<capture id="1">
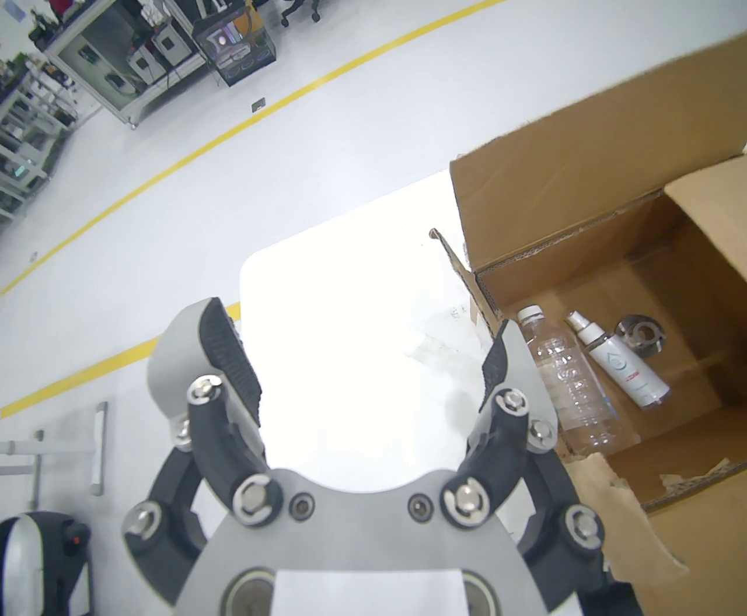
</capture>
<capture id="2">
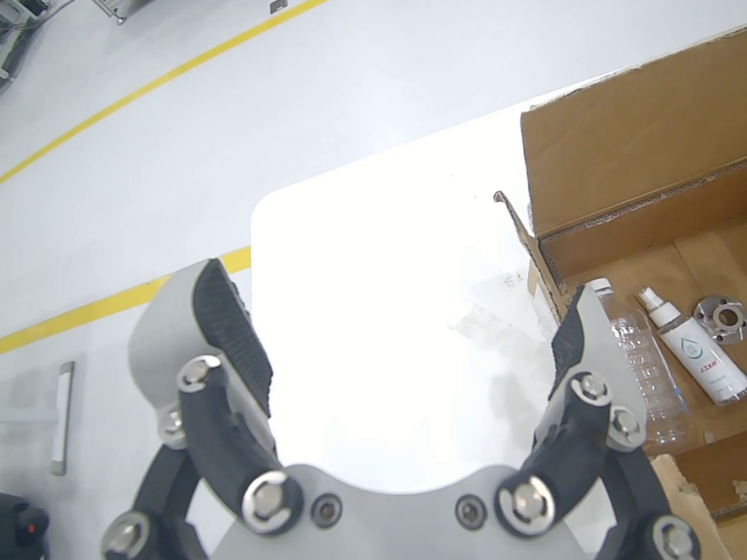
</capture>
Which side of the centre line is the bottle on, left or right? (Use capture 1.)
right
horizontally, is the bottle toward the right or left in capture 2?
right
